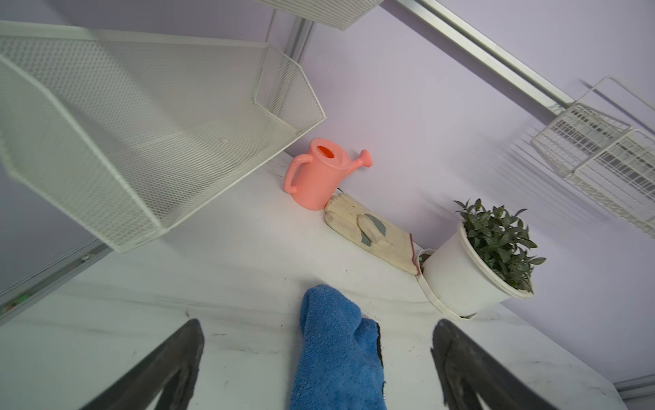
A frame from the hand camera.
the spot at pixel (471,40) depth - 40.8 centimetres.
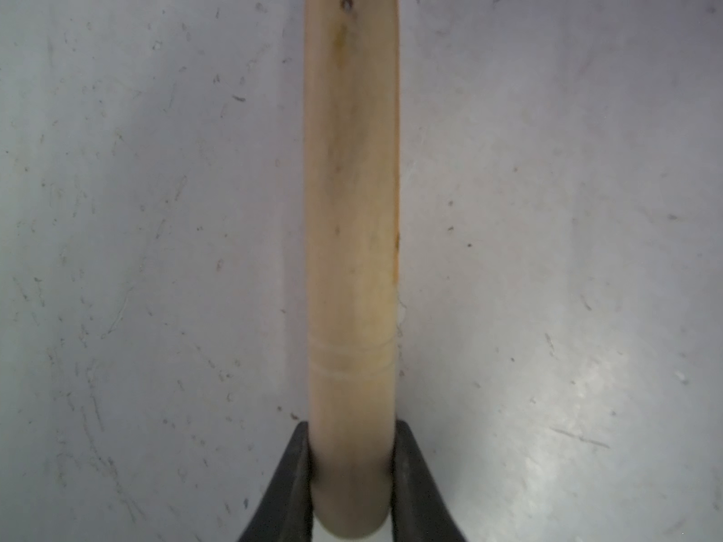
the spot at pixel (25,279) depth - 12.6 centimetres.
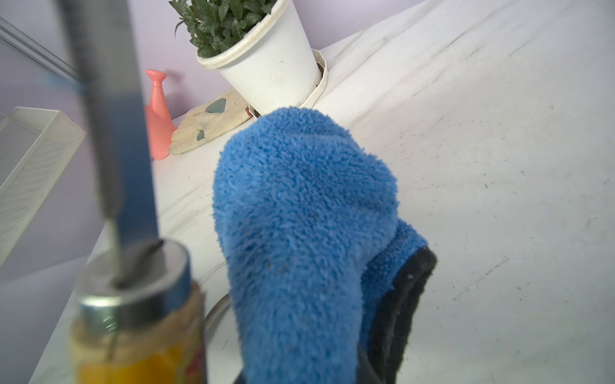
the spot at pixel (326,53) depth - 41.8 centimetres.
